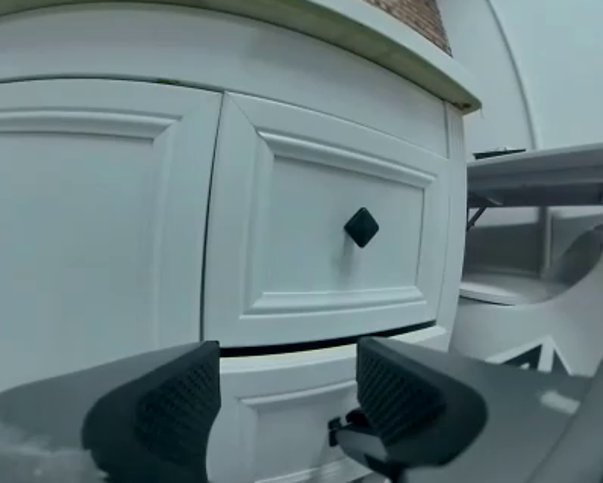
Is the spot at pixel (256, 299) farther from the camera than the spot at pixel (456, 303)? No
Is the spot at pixel (181, 188) farther from the camera than the spot at pixel (267, 191)? No
Is the spot at pixel (115, 306) farther from the camera than the spot at pixel (361, 84)? No
If I'm looking through this camera, how far away is the spot at pixel (229, 280)? Roughly is fine. 18 centimeters
Tell me how far it is between the spot at pixel (267, 191) and the spot at pixel (115, 306). Roughly is fine. 16 centimeters
